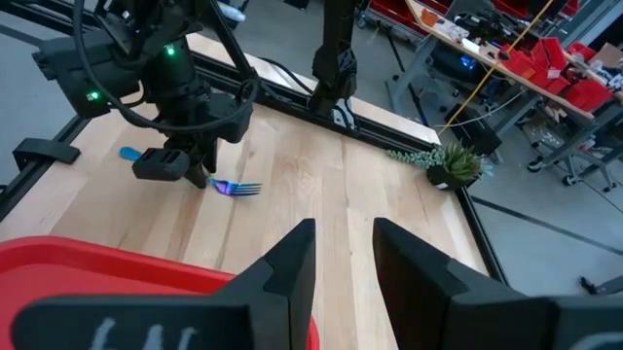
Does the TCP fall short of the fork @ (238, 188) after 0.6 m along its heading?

No.

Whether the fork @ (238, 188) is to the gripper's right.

No.

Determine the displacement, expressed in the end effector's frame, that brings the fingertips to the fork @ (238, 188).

Left: 0.123 m / down: 0.128 m / forward: 0.344 m.

